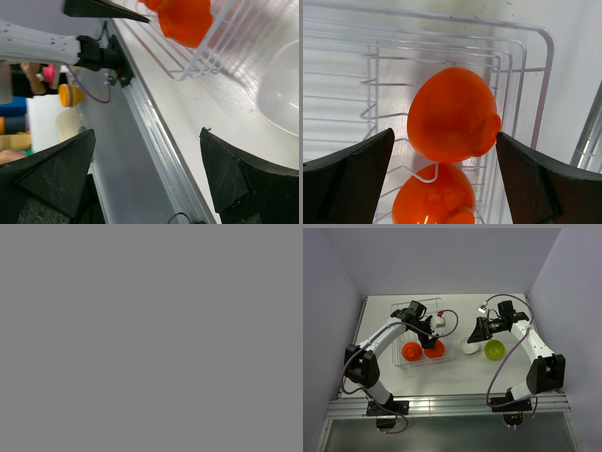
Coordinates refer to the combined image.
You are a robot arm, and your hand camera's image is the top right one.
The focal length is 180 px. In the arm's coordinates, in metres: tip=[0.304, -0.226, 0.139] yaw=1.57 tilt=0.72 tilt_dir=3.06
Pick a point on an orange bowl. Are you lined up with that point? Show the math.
Orange bowl: pixel (452, 114)
Where the gripper would land, going straight down: (444, 130)
Offset right in the image ≈ 0.008 m
Offset up in the image ≈ 0.014 m
Image right, in the arm's axes = (cos(yaw), sin(yaw)) = (cos(1.57), sin(1.57)) = (0.001, 1.000)
Image up, in the arm's axes = (-sin(yaw), cos(yaw)) = (-1.000, 0.001)
Move = offset right × image right + offset up × image up = 0.008 × (0.001, 1.000) + 0.014 × (-1.000, 0.001) = (-0.014, 0.008) m
Goal = tip + move = (0.304, -0.226) + (-0.014, 0.008) = (0.290, -0.218) m
Distance to move = √((-0.014)² + 0.008²) = 0.016 m
Lined up (within 0.02 m)? 0.016 < 0.02, so yes
